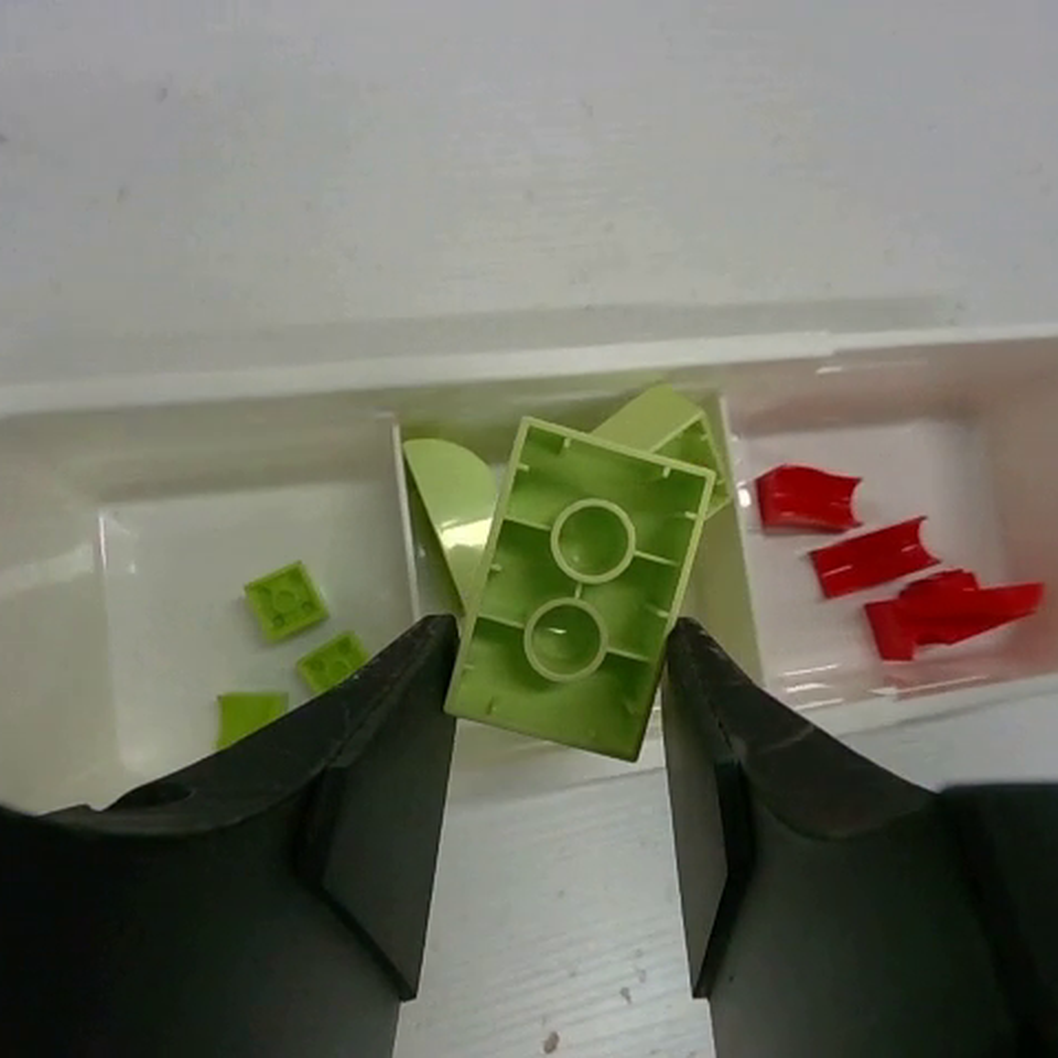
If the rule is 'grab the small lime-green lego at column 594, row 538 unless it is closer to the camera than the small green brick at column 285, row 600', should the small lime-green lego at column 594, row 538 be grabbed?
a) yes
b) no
b)
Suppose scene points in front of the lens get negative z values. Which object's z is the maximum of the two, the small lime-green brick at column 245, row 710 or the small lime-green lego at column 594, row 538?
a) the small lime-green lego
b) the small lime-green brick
a)
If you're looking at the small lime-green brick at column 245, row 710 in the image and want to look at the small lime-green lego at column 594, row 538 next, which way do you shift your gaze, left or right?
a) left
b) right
b)
